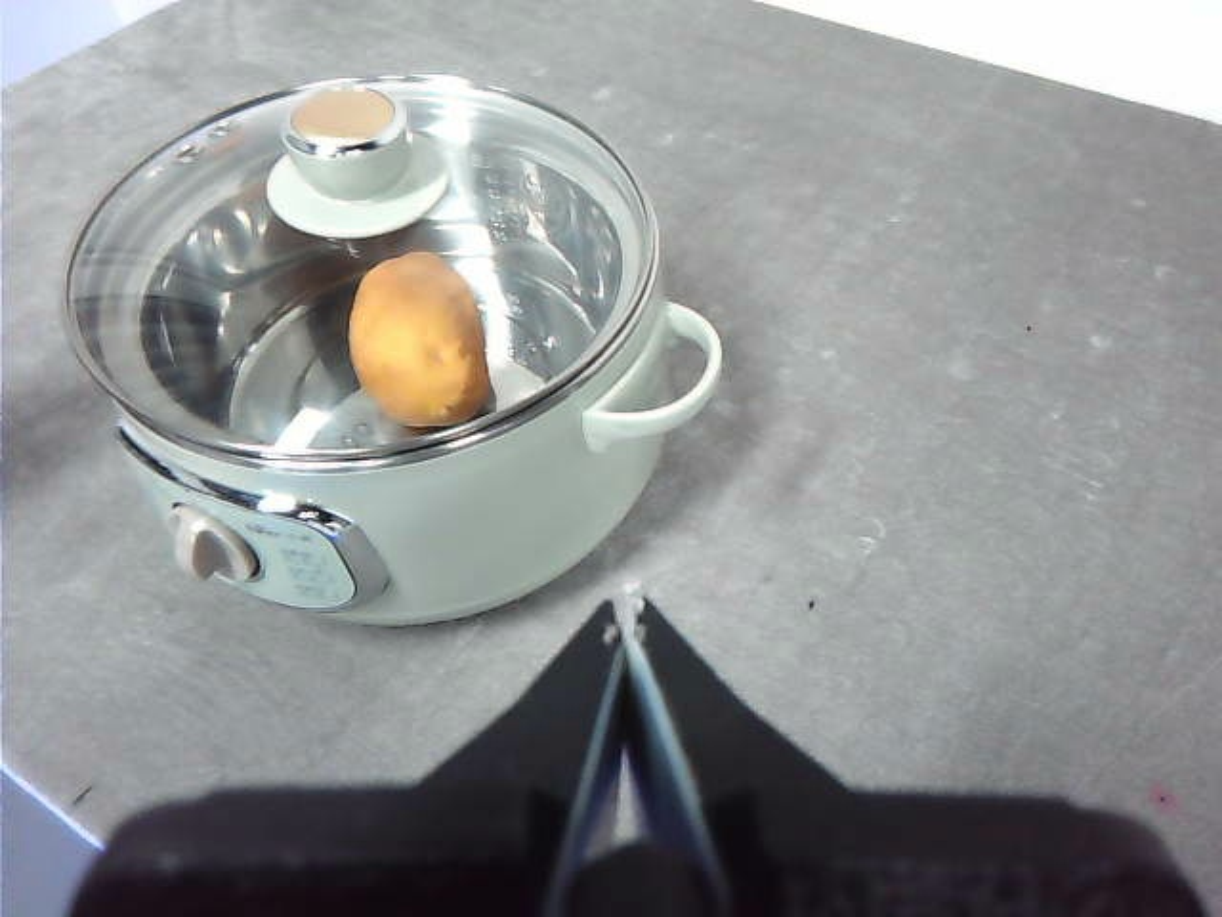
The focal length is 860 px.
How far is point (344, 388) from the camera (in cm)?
45.8
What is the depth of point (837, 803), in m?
0.058
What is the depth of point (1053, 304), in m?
0.531
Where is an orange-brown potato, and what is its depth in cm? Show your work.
Pixel: (413, 325)
Edges: (349, 350), (482, 332)
Apparent span = √((482 - 349)² + (350 - 332)²) = 134 px
Actual span ≈ 6.0 cm
Distance from the camera = focal length × actual span / apparent span = 860 × 6.0 / 134 = 38.5 cm
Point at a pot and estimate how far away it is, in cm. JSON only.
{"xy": [222, 258], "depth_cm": 41.4}
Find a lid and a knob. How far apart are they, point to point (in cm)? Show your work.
Lid: at (210, 306), depth ≈ 41.0 cm
Knob: at (210, 549), depth ≈ 33.2 cm
Gap in the image plane ≈ 11.3 cm
Depth gap = 41.0 - 33.2 = 7.8 cm
Total distance = √(gap in the image plane² + depth gap²) = √(11.3² + 7.8²) = 13.7 cm
